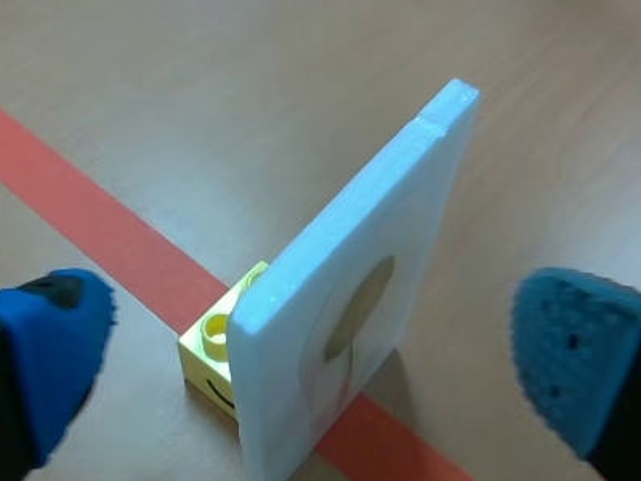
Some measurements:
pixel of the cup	Cup not visible.
